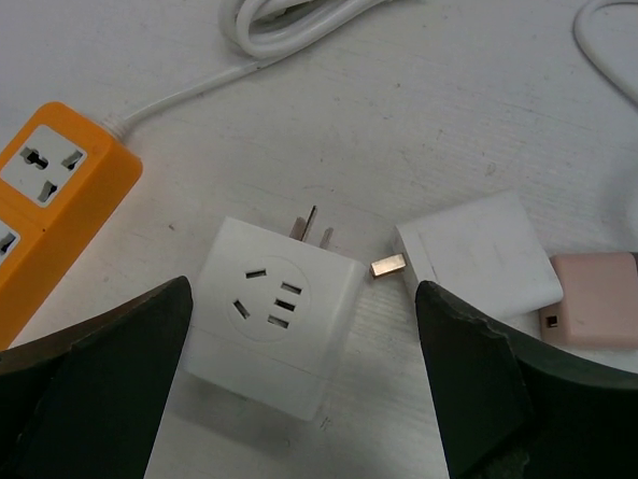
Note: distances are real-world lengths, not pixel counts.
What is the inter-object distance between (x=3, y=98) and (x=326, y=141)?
20.0 cm

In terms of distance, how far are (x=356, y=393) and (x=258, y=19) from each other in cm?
20.1

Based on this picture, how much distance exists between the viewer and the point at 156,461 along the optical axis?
7.66 inches

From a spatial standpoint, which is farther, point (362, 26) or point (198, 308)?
point (362, 26)

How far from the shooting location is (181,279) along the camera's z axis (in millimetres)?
152

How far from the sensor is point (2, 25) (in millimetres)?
270

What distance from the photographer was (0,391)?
0.205ft

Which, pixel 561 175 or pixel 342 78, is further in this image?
pixel 342 78

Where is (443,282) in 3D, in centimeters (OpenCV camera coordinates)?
(5.2, 1.8, 17.6)

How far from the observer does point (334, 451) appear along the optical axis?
0.623 feet

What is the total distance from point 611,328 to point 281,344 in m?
0.14

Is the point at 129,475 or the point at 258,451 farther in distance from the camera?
the point at 258,451

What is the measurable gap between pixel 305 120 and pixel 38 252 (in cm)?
15.0

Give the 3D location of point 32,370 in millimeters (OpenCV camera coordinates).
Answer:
(-49, 23, 72)

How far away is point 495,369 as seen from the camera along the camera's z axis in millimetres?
84

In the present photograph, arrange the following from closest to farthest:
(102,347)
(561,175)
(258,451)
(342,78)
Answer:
(102,347) < (258,451) < (561,175) < (342,78)

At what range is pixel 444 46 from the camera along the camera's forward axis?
0.24m

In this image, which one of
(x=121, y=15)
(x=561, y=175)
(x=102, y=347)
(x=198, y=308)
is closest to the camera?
(x=102, y=347)

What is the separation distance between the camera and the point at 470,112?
23.0 cm

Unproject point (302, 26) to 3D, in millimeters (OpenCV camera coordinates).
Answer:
(-9, -118, 234)

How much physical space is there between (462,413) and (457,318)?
0.077ft

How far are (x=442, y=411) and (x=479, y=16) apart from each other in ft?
0.74

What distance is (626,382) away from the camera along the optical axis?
0.06 m
